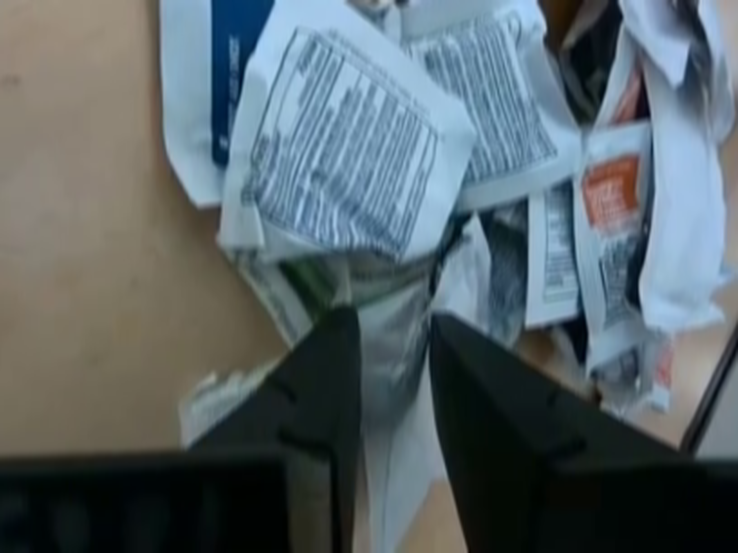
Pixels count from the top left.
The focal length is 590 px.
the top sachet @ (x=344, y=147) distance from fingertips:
3.7 centimeters
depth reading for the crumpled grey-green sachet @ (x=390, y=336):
11.1 centimeters
